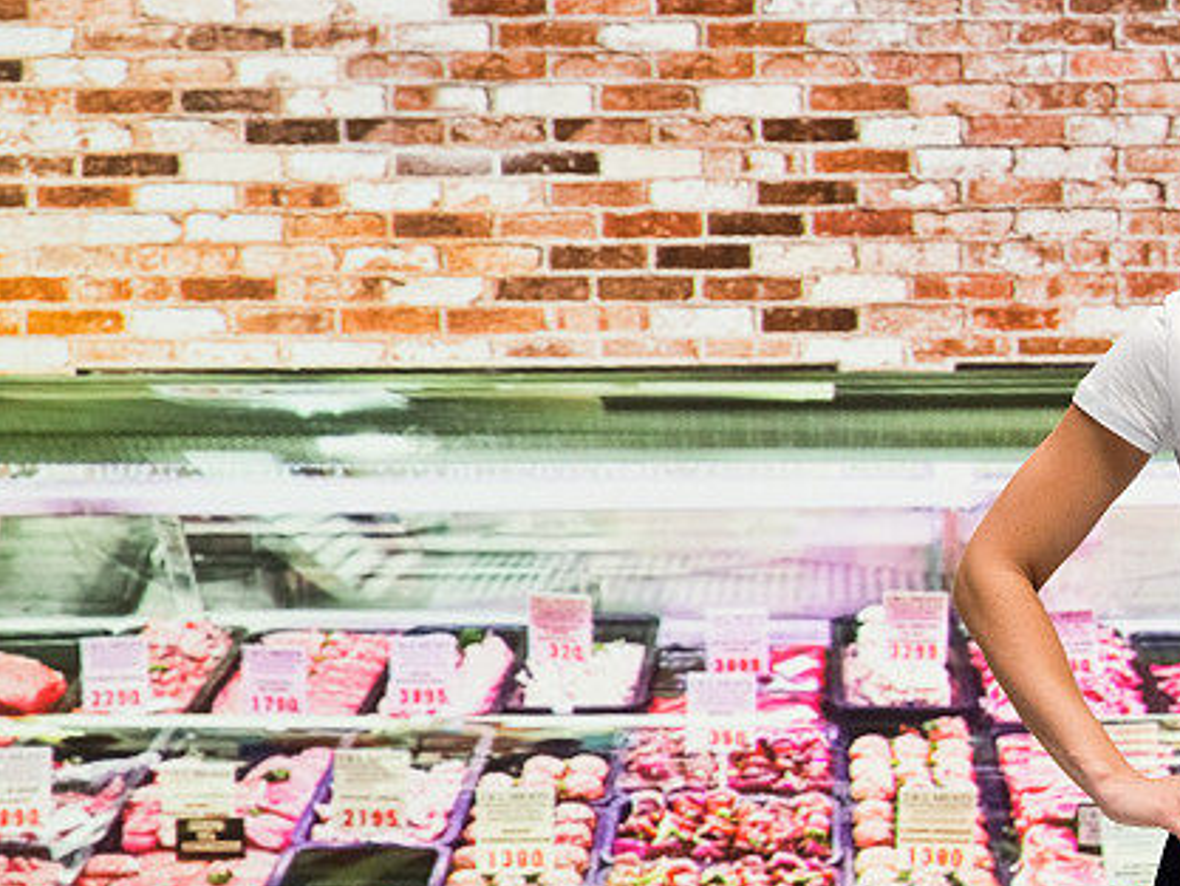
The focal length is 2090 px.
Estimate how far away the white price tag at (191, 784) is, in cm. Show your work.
Endpoints: (154, 785), (238, 785)
Real span ≈ 12.3 cm
Span in the image = 238 - 154 = 84 px
Distance = focal length · real span / span in the image = 2090 · 12.3 / 84 = 306.0 cm
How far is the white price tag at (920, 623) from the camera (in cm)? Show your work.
Endpoints: (916, 591), (916, 662)
Real span ≈ 11.1 cm
Span in the image = 662 - 591 = 71 px
Distance = focal length · real span / span in the image = 2090 · 11.1 / 71 = 326.7 cm
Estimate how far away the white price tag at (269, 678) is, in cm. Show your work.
Endpoints: (265, 641), (265, 715)
Real span ≈ 11.0 cm
Span in the image = 715 - 641 = 74 px
Distance = focal length · real span / span in the image = 2090 · 11.0 / 74 = 310.7 cm
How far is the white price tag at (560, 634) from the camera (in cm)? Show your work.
Endpoints: (560, 593), (560, 665)
Real span ≈ 10.7 cm
Span in the image = 665 - 593 = 72 px
Distance = focal length · real span / span in the image = 2090 · 10.7 / 72 = 310.6 cm
